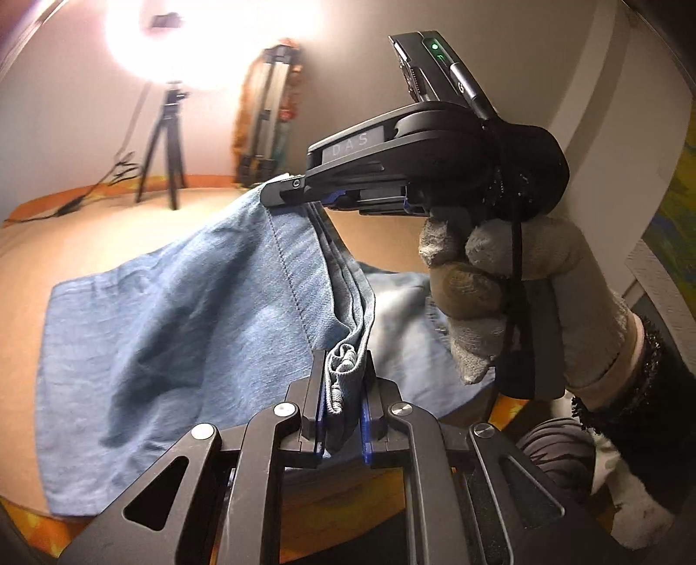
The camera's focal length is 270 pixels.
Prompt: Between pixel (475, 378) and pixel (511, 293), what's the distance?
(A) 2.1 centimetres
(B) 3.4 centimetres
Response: B

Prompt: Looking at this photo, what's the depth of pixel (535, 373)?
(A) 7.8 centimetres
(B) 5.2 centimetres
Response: A

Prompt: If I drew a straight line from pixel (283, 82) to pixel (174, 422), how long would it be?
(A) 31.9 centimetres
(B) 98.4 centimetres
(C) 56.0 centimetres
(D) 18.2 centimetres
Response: C

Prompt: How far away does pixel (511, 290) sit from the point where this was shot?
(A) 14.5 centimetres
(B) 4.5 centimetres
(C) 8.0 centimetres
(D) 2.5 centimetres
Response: C

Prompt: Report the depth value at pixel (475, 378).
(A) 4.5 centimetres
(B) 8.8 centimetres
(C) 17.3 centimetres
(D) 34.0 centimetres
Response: B

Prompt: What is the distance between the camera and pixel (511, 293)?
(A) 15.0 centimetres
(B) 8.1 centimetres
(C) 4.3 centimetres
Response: B

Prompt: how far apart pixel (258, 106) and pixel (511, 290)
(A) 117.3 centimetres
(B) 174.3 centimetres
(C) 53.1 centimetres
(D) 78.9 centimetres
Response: C

